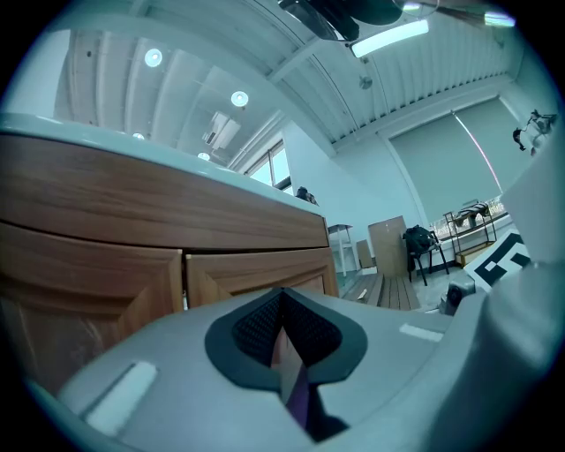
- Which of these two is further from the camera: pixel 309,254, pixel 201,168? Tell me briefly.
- It would be pixel 309,254.
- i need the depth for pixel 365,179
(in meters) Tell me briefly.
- Approximately 2.32 metres.
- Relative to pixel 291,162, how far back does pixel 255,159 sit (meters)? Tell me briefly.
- Roughly 1.78 metres farther from the camera.
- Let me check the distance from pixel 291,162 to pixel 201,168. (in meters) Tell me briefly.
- About 3.93 metres apart.
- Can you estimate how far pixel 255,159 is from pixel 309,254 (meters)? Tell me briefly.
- 6.05 metres or so.
